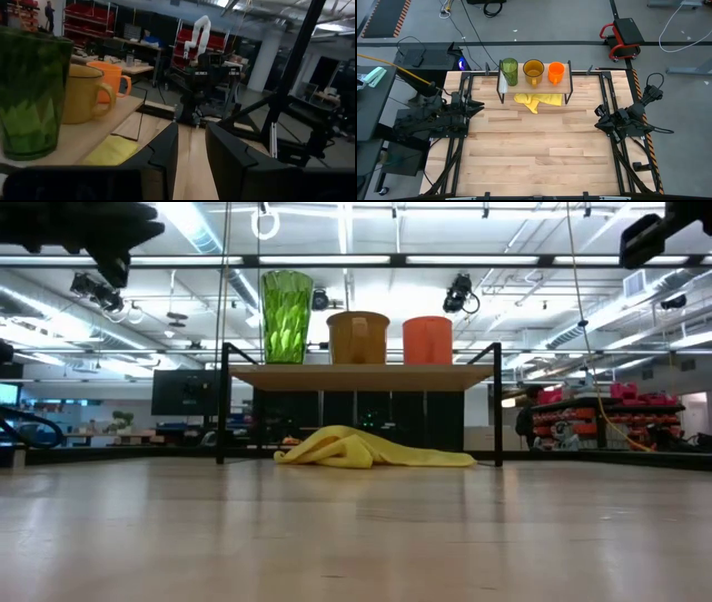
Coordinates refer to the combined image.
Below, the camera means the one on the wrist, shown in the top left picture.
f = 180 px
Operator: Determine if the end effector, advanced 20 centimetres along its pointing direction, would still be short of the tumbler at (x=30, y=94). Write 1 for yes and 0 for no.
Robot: 0
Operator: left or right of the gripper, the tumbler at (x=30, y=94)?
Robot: left
